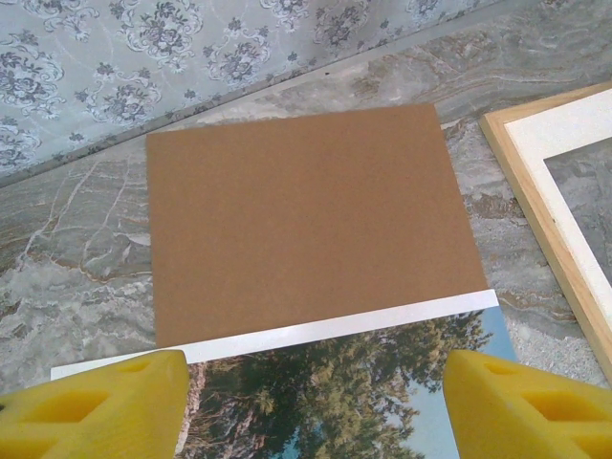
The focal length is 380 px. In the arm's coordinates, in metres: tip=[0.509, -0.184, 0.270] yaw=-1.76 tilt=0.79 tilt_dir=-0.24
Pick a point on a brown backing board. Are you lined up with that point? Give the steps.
Brown backing board: at (296, 220)
Going straight down, the gripper lands at: (300, 367)
Offset right in the picture ≈ -0.005 m
Offset up in the picture ≈ 0.132 m
Picture right, in the arm's axes = (cos(yaw), sin(yaw)) = (cos(-1.76), sin(-1.76)) = (-0.188, -0.982)
Picture up, in the arm's axes = (-sin(yaw), cos(yaw)) = (0.982, -0.188)
Move = offset right · picture right + offset up · picture up = -0.005 · (-0.188, -0.982) + 0.132 · (0.982, -0.188) = (0.131, -0.020) m
Goal = tip + move = (0.509, -0.184) + (0.131, -0.020) = (0.640, -0.204) m
Length of the move = √(0.131² + (-0.020)²) = 0.133 m
Lined up (within 0.02 m)? 0.133 ≥ 0.02, so no
